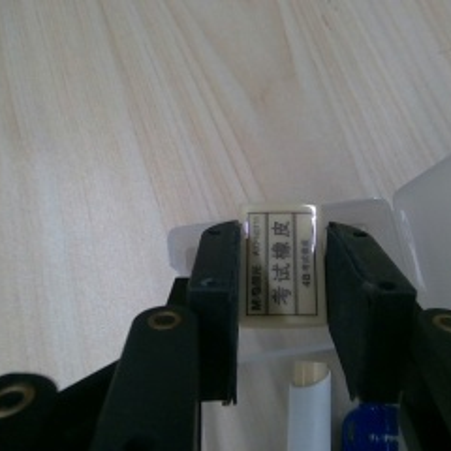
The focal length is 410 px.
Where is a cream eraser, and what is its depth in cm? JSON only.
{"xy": [279, 267], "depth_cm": 9.7}
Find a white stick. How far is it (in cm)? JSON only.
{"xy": [311, 395], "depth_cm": 12.4}
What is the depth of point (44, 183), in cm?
15.6
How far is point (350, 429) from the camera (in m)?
0.121
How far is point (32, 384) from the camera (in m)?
0.059
